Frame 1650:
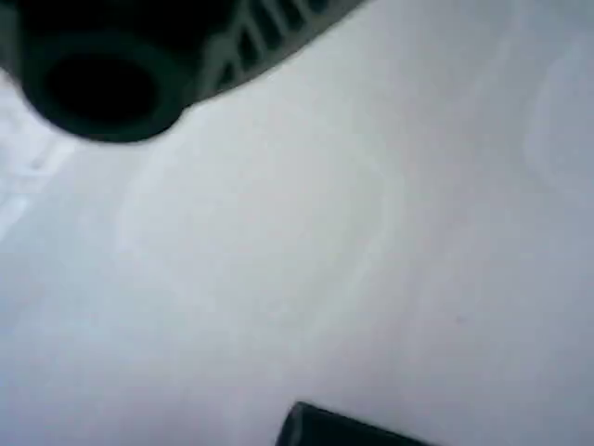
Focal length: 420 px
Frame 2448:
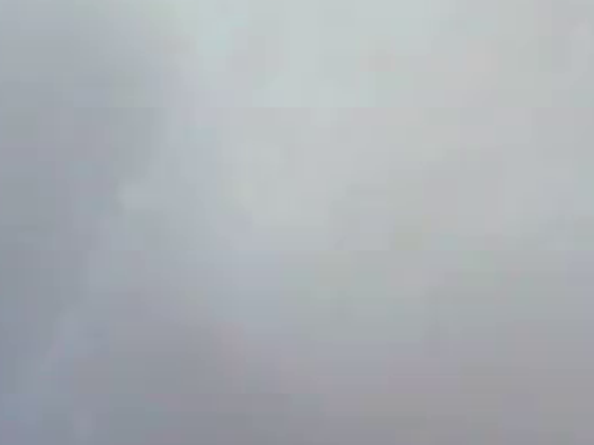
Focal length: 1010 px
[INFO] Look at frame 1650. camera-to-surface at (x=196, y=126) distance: 196 mm.
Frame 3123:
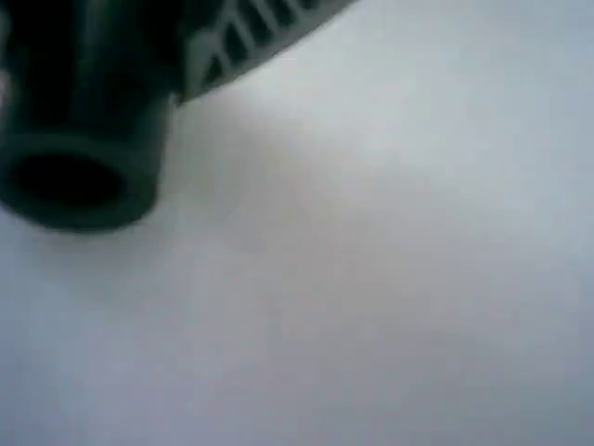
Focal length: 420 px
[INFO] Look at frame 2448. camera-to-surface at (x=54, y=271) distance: 185 mm.
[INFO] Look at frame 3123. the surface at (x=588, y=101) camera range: 116 mm.
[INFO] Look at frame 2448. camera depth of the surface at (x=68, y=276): 186 mm.
